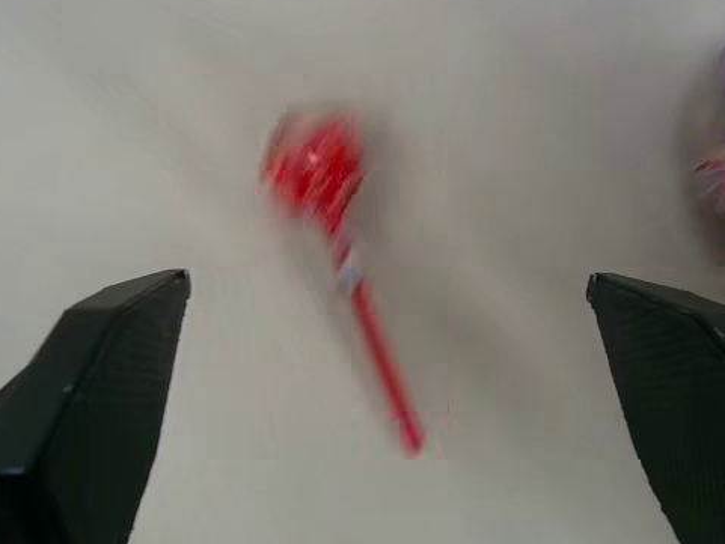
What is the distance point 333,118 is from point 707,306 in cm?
12.0

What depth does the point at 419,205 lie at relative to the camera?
169 millimetres

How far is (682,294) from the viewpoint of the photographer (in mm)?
84

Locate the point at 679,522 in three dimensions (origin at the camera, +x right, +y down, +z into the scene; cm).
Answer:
(4.1, 3.2, 7.8)

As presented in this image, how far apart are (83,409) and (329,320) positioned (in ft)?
0.336

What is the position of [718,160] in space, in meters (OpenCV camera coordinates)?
(0.104, -0.033, 0.173)

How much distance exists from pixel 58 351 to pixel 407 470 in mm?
102

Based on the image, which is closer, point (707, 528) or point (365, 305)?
point (707, 528)

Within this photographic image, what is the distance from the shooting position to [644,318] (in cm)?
8.7

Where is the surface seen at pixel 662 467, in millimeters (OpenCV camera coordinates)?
(40, 26, 81)

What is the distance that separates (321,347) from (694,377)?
10.1 cm

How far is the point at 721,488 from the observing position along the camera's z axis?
0.226 ft

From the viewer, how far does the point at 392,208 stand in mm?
168

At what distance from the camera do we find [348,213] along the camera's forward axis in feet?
0.552

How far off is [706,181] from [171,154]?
0.159 m

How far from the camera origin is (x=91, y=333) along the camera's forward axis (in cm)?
6.8

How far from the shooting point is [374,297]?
0.540ft

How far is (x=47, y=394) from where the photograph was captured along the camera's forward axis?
61mm

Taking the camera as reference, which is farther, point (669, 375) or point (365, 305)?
point (365, 305)

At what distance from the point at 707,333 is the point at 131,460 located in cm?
7.3

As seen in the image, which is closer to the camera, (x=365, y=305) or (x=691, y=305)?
(x=691, y=305)
